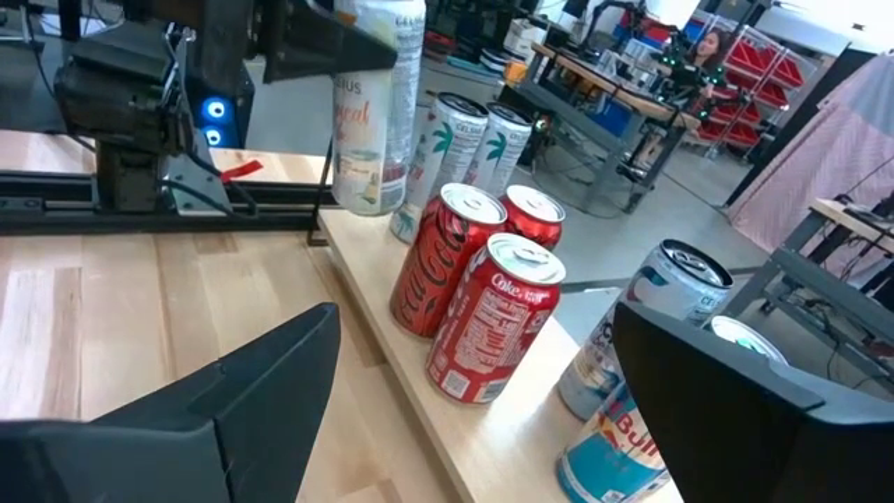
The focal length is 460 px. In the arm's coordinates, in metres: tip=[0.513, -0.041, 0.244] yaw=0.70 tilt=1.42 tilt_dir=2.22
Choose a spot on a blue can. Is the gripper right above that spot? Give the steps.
Blue can: at (609, 467)
Going straight down, the gripper lands: below the image
Error right in the image: about 0.148 m
Error up in the image: about 0.092 m
Image right, in the arm's axes = (cos(yaw), sin(yaw)) = (cos(0.70), sin(0.70)) = (0.765, 0.644)
Image up, in the arm's axes = (-sin(yaw), cos(yaw)) = (-0.644, 0.765)
Move = error right * image right + error up * image up = 0.148 * (0.765, 0.644) + 0.092 * (-0.644, 0.765) = (0.054, 0.166) m
Target = tip + move = (0.513, -0.041) + (0.054, 0.166) = (0.567, 0.125) m
Distance to move = sqrt(0.054^2 + 0.166^2) = 0.175 m
Lined up (within 0.02 m)? 0.175 >= 0.02, so no
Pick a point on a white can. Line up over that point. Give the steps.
White can: at (373, 97)
Going straight down, the gripper lands: below the image
Error right in the image: about -0.056 m
Error up in the image: about 0.221 m
Image right, in the arm's axes = (cos(yaw), sin(yaw)) = (cos(0.70), sin(0.70)) = (0.765, 0.644)
Image up, in the arm's axes = (-sin(yaw), cos(yaw)) = (-0.644, 0.765)
Move = error right * image right + error up * image up = -0.056 * (0.765, 0.644) + 0.221 * (-0.644, 0.765) = (-0.185, 0.133) m
Target = tip + move = (0.513, -0.041) + (-0.185, 0.133) = (0.328, 0.092) m
Distance to move = sqrt((-0.185)^2 + 0.133^2) = 0.228 m
Lined up to begin with (within 0.02 m)? 0.228 >= 0.02, so no
